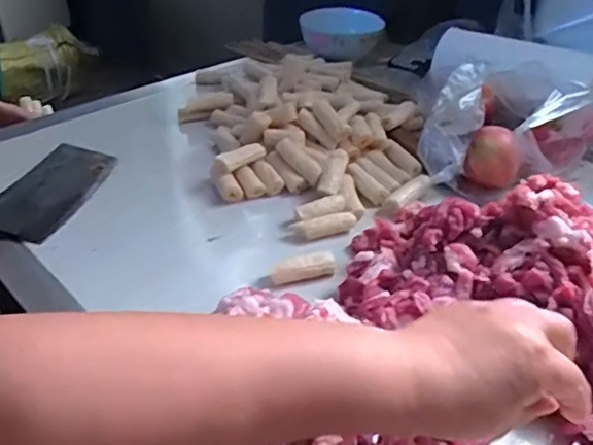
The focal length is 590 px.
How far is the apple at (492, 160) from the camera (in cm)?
63.6
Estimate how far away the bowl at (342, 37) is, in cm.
94.4
